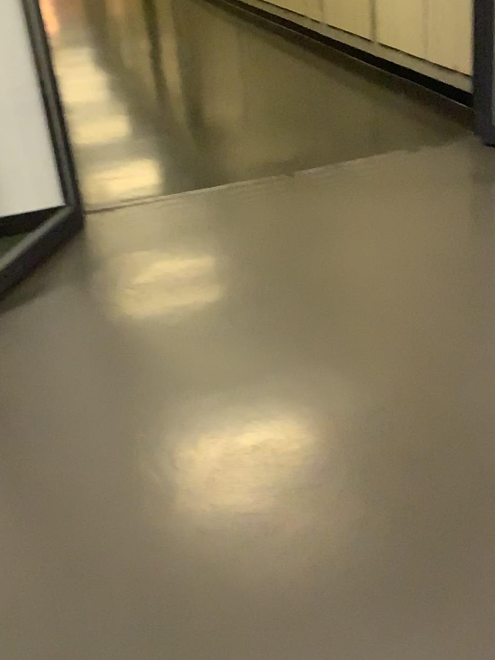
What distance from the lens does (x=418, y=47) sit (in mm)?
4624

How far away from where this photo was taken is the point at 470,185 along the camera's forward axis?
376 centimetres

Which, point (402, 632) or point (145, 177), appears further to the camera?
point (145, 177)

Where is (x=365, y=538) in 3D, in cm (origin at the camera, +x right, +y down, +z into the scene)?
(25, 45, 189)

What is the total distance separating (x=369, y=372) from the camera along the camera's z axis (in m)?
2.48

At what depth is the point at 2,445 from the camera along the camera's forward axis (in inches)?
91.7

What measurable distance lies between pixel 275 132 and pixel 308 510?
2728mm

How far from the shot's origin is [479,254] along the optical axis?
3.15m

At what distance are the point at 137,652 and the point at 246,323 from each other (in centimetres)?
131

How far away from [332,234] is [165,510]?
5.50 feet

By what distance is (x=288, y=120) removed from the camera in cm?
438

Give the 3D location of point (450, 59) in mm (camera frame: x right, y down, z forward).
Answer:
(1078, -1436, 4545)

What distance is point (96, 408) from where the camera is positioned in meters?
2.45

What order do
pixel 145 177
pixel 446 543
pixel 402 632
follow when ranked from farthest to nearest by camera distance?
1. pixel 145 177
2. pixel 446 543
3. pixel 402 632

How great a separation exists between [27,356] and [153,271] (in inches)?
26.8

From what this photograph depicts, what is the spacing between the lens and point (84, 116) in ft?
15.9

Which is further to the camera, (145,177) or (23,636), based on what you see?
(145,177)

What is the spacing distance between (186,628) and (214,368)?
0.99m

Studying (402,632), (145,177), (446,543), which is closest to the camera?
(402,632)

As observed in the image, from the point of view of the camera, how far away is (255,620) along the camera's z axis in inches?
67.7

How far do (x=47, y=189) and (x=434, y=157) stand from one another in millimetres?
1801

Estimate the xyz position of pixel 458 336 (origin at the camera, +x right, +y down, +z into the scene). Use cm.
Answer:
(63, 2, 264)
